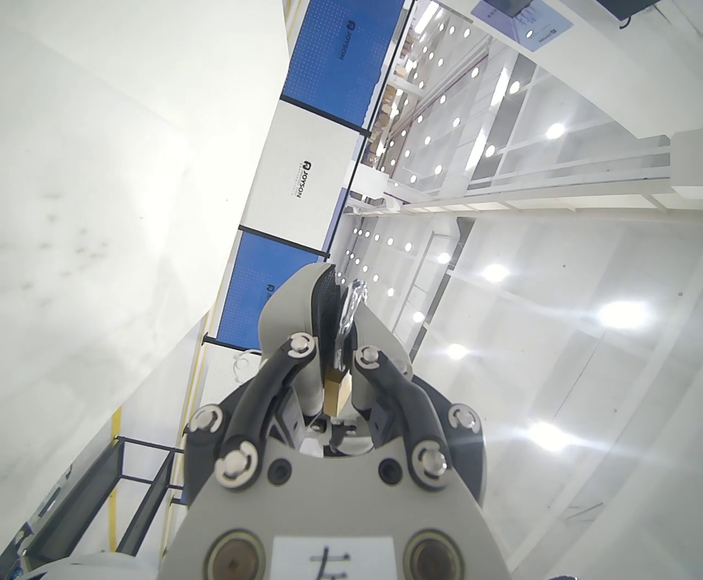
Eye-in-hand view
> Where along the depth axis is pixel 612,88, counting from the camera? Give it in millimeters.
2171
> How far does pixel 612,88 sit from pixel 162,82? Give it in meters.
3.780
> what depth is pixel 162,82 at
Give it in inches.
7.7
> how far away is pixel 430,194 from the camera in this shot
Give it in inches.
339.5
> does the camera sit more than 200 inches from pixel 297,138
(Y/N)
N
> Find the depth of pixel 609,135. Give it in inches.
161.4
